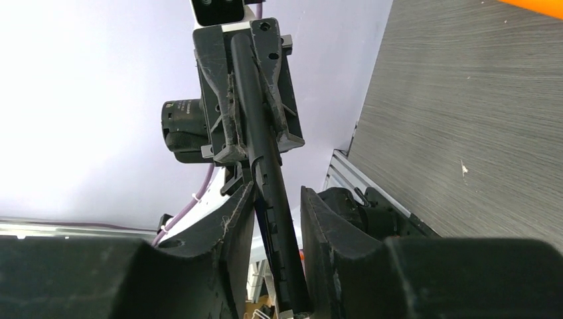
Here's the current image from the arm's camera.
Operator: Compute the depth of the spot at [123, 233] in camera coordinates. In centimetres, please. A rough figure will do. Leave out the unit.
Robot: 72
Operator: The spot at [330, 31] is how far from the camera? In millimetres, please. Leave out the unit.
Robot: 658
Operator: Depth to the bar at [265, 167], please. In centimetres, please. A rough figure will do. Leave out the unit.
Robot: 12
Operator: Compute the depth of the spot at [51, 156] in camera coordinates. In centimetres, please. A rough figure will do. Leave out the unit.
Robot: 63
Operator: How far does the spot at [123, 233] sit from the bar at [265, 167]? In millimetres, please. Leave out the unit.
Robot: 738
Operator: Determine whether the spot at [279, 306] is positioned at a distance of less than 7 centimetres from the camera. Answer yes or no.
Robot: No.
